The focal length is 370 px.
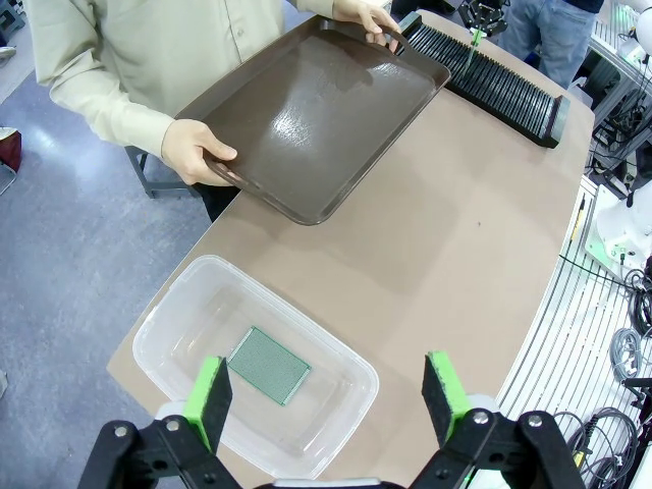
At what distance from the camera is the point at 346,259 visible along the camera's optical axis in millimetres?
632

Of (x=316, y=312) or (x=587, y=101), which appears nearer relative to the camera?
(x=316, y=312)

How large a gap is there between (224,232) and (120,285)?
3.695 feet

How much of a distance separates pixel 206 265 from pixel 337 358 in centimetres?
23.8

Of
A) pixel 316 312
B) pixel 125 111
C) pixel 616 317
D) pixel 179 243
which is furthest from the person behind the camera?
pixel 179 243

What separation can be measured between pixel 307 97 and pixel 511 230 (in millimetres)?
460

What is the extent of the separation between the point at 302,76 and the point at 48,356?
1.687 metres

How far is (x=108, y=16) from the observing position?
0.393 m

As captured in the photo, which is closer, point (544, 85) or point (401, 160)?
point (401, 160)

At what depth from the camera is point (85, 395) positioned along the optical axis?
1296mm

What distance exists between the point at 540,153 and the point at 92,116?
0.897 meters

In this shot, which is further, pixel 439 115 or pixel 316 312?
pixel 439 115

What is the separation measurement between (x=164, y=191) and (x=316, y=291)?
4.278ft

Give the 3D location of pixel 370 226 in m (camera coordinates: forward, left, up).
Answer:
(0.653, -0.078, 0.040)

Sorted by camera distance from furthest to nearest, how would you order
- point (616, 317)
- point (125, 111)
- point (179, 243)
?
1. point (179, 243)
2. point (616, 317)
3. point (125, 111)

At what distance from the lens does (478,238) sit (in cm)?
65.5

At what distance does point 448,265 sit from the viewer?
0.635 m

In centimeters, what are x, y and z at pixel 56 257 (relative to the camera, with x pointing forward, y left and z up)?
(149.1, 135.3, -4.0)

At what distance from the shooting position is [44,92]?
6.067 ft

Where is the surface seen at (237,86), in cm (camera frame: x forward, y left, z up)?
(56.0, 14.8, 27.2)

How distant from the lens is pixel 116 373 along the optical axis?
0.554 m

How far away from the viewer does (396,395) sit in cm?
55.9

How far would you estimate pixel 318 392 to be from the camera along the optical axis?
22.00 inches
